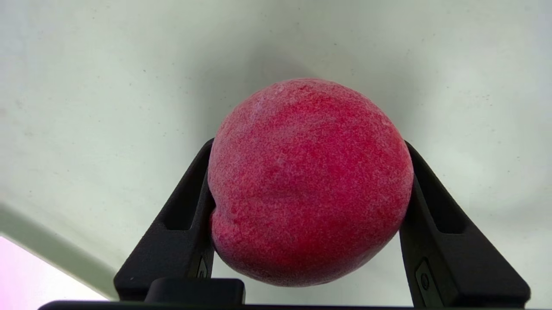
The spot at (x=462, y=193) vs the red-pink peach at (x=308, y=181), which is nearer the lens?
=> the red-pink peach at (x=308, y=181)
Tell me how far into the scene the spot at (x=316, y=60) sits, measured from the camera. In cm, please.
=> 12.7 cm
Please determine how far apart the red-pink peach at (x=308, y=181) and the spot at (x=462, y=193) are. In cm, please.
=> 10.8 cm
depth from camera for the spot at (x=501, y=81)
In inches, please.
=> 4.8 in
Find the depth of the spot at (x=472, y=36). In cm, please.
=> 11.9 cm
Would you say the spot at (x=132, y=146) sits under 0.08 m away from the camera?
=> no
